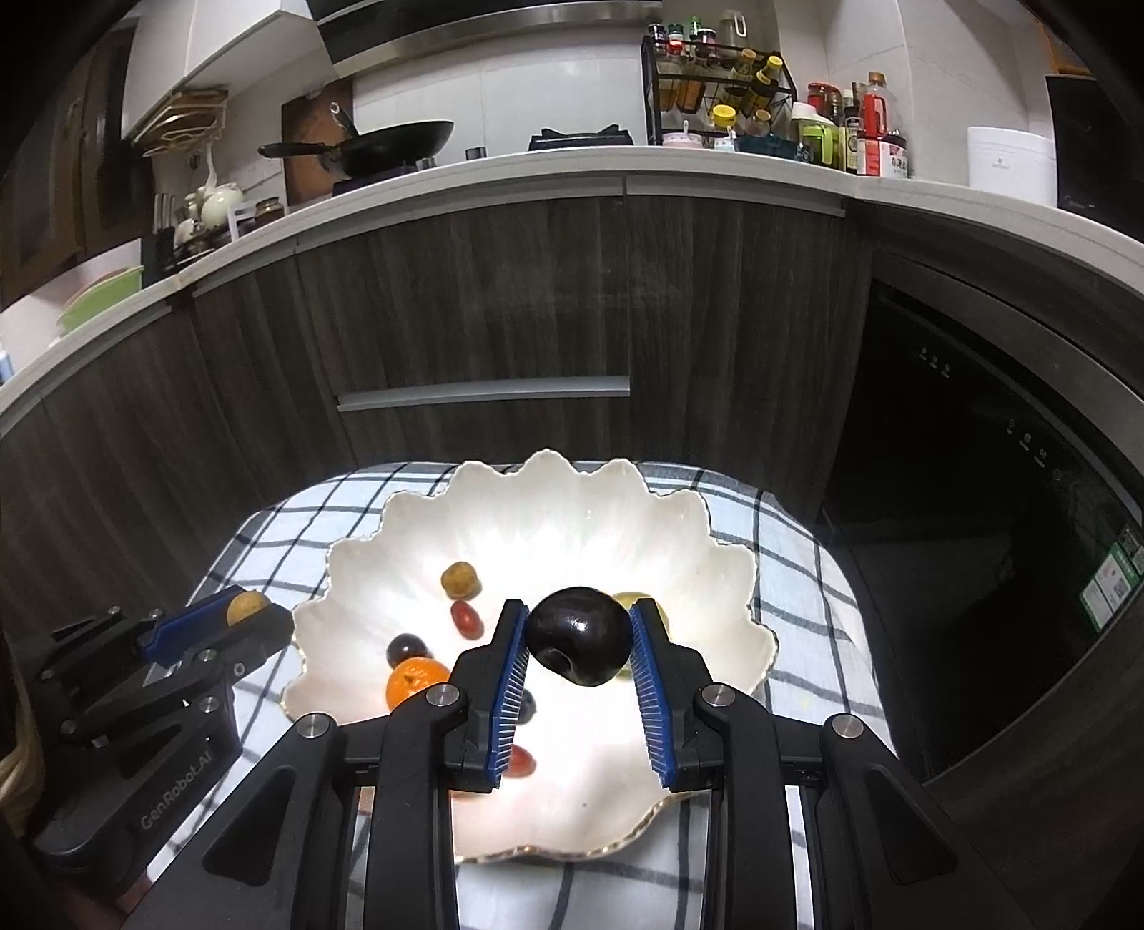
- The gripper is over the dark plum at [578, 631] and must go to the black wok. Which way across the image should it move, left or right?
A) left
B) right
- A
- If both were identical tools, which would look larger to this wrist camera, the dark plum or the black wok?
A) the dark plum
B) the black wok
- A
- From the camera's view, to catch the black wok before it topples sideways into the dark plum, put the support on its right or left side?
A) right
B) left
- A
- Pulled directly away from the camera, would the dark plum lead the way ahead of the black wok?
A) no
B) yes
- A
